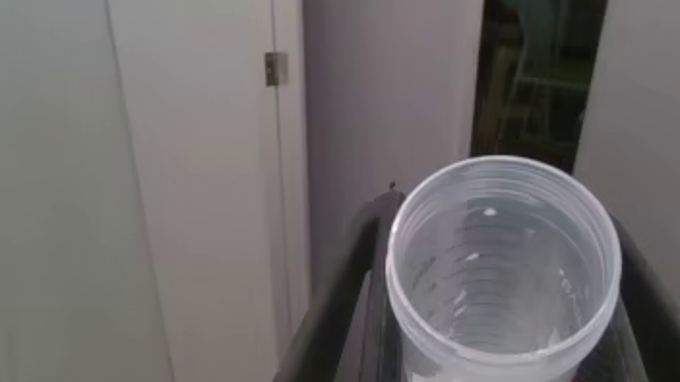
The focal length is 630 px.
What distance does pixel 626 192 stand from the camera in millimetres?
1323

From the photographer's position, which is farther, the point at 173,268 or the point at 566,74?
the point at 566,74

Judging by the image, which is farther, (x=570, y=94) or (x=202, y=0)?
(x=570, y=94)

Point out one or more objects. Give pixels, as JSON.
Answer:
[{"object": "empty clear tube", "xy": [498, 311]}]

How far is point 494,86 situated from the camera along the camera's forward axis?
116.33 inches

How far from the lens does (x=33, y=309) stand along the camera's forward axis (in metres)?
1.358

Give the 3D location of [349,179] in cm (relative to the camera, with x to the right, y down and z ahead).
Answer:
(2.1, -1.9, 113.6)

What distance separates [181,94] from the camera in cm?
100.2

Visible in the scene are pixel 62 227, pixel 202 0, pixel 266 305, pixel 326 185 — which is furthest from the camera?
pixel 62 227

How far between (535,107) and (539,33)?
17.92 inches

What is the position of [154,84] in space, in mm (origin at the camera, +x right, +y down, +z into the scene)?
(-284, -163, 1051)

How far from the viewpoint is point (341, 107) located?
1.088 m

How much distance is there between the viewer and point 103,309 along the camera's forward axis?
1.337 metres

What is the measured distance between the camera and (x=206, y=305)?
3.866ft

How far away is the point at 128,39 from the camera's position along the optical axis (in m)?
1.064

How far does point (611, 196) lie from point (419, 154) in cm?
56.7

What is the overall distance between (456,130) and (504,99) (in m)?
2.095

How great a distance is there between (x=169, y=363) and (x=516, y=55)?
2144mm
